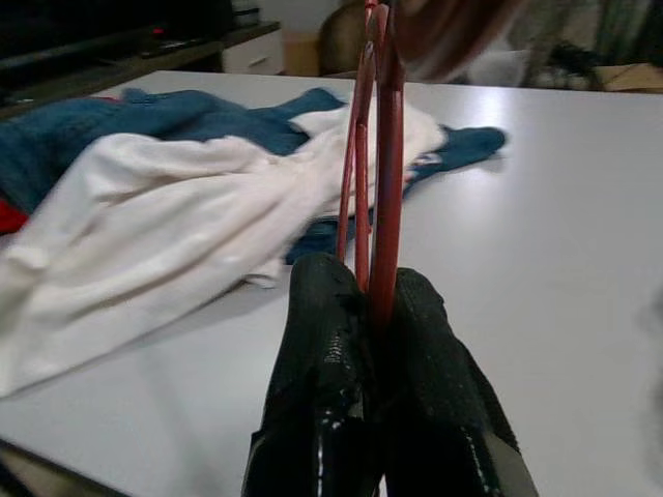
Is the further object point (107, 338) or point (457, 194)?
point (457, 194)

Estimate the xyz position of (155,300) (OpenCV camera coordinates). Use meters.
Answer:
(-0.105, 0.034, 0.255)

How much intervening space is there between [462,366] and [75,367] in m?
0.244

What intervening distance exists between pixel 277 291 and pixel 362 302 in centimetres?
21.5

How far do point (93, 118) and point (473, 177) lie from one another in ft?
1.084

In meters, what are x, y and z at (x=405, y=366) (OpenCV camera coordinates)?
(0.012, 0.018, 0.064)

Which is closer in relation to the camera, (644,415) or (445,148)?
(644,415)

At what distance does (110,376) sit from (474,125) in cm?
46.9

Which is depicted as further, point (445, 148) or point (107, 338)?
point (445, 148)

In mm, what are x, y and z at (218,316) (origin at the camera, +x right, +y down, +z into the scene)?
(-71, 45, 269)

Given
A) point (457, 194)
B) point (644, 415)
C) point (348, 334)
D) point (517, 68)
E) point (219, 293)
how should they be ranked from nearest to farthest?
point (348, 334)
point (644, 415)
point (219, 293)
point (457, 194)
point (517, 68)

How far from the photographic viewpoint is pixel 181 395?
8.78 inches

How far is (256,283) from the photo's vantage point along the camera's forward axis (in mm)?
286

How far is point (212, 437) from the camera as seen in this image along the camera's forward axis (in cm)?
20.4

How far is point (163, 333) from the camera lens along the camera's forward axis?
0.846 ft

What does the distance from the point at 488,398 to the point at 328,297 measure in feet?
0.095

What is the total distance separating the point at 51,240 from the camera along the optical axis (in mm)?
273

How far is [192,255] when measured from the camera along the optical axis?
0.261m

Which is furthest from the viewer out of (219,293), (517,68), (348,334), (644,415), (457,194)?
(517,68)

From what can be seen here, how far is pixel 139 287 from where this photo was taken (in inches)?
9.95

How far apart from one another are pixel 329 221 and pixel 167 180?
0.117m

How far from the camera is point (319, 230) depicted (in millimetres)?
298

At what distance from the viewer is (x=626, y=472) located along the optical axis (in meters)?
0.183
